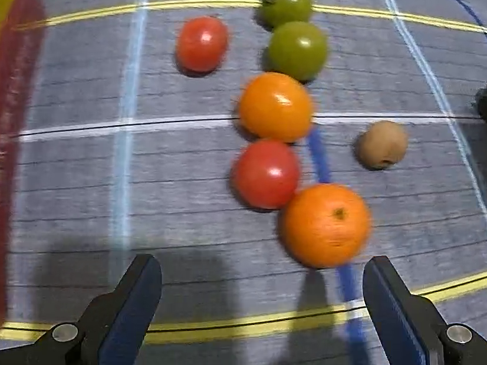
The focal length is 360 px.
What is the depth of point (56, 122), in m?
0.19
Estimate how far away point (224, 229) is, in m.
0.17
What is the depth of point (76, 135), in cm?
18.3
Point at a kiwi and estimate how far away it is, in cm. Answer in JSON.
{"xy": [382, 145], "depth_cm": 18.0}
